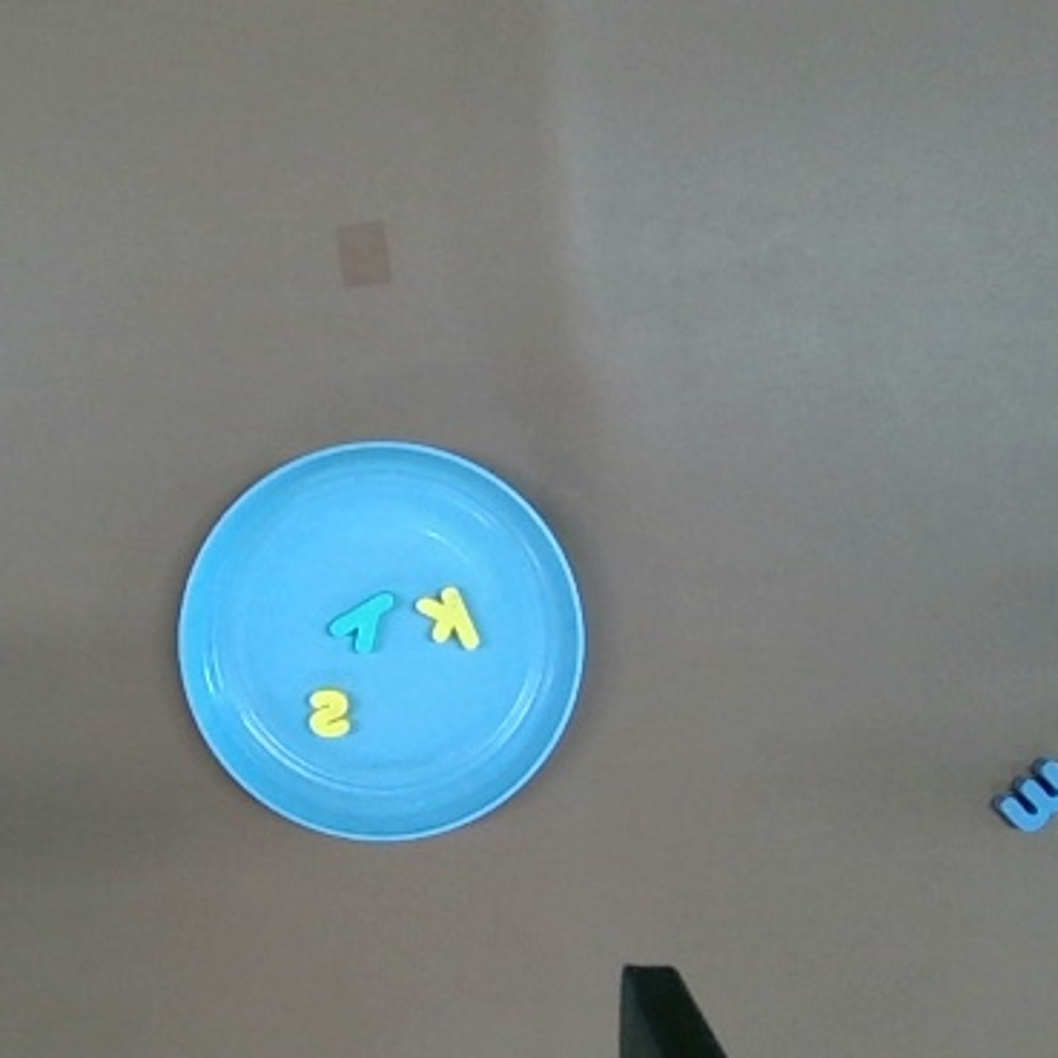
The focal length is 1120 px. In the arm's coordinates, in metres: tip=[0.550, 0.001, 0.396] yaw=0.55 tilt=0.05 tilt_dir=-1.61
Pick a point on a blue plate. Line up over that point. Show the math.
Blue plate: pixel (379, 609)
Where the gripper would land: (369, 592)
Offset right in the image: about 0.005 m
Offset up in the image: about -0.009 m
Image right, in the arm's axes = (cos(yaw), sin(yaw)) = (cos(0.55), sin(0.55)) = (0.853, 0.523)
Image up, in the arm's axes = (-sin(yaw), cos(yaw)) = (-0.523, 0.853)
Move = offset right * image right + offset up * image up = 0.005 * (0.853, 0.523) + (-0.009) * (-0.523, 0.853) = (0.009, -0.005) m
Goal = tip + move = (0.550, 0.001) + (0.009, -0.005) = (0.559, -0.004) m
Distance to move = sqrt(0.009^2 + (-0.005)^2) = 0.010 m
Lined up already (within 0.02 m)? 0.010 < 0.02, so yes
